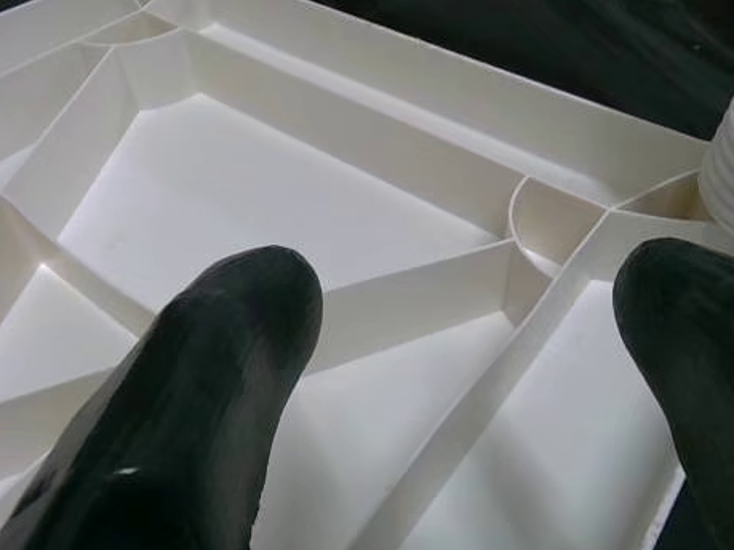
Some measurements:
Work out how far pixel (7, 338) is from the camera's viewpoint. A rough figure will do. 21 cm
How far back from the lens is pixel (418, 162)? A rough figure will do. 23 cm
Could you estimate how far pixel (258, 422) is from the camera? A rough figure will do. 8 cm
